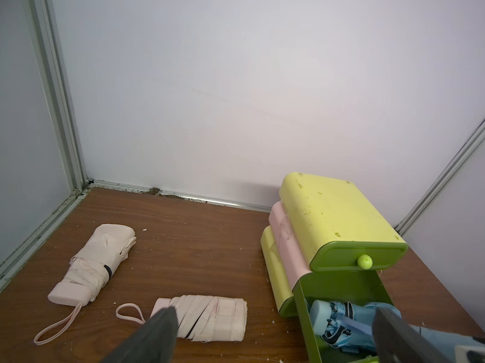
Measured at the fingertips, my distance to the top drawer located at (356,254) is 28.4 centimetres.
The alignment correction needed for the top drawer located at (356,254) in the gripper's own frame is 14.3 centimetres right and 14.4 centimetres down.
